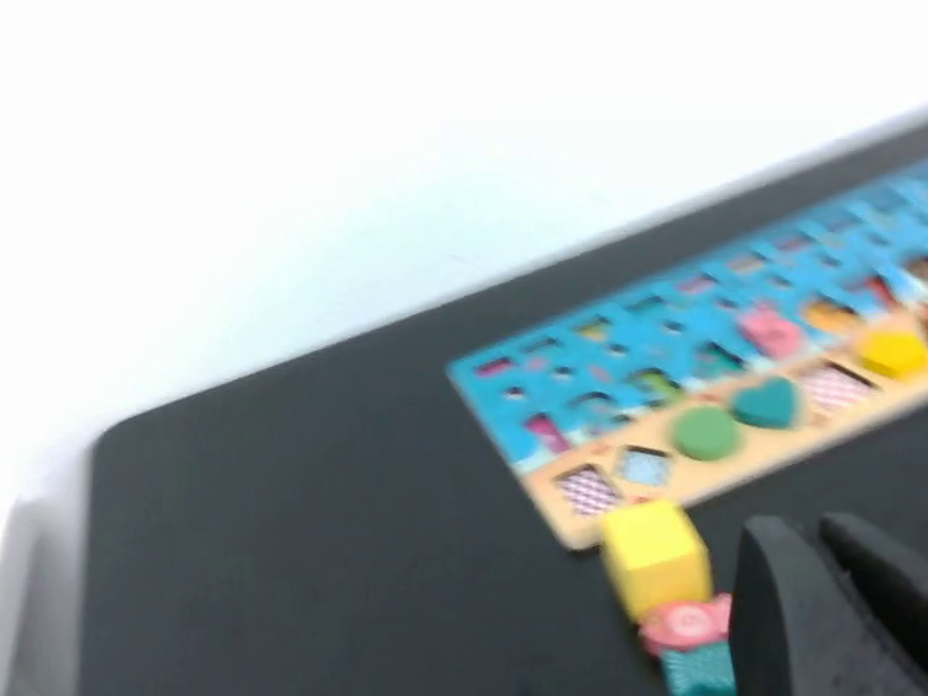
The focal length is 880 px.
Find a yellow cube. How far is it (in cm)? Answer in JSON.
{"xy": [653, 551], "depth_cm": 38.8}
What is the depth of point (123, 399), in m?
0.64
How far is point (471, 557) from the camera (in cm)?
45.3
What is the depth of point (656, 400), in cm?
51.6
